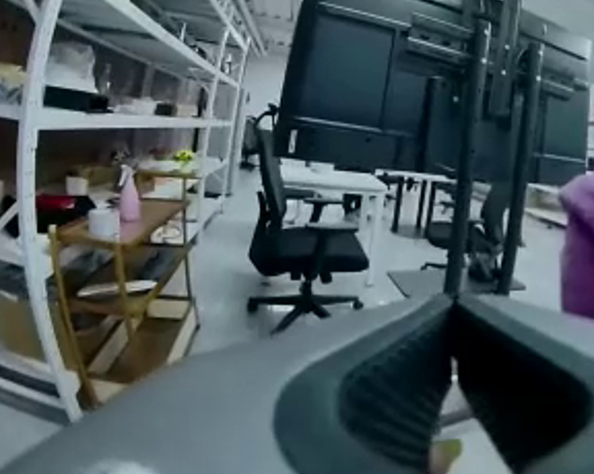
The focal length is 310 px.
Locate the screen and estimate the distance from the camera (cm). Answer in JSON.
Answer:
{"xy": [394, 69], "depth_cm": 78.8}

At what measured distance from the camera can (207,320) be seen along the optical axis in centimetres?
191.1

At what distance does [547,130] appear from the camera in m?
0.82

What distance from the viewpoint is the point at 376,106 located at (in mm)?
821

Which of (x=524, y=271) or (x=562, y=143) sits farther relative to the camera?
(x=524, y=271)

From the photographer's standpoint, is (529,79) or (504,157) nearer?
(529,79)

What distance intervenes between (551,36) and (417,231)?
9.419ft

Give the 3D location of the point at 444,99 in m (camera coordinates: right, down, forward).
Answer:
(0.412, -0.397, 0.780)

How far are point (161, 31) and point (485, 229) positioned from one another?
7.375 ft

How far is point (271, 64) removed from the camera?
4.34m

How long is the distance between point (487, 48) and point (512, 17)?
185mm

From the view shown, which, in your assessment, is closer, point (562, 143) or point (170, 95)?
point (562, 143)

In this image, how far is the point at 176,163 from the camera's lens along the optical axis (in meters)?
2.42

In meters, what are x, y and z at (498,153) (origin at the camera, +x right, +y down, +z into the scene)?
(0.614, -0.241, 0.809)

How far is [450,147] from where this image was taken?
32.14 inches

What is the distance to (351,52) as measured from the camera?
78.5cm

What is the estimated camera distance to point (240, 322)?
1.90 meters

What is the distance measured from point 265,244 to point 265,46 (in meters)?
3.81
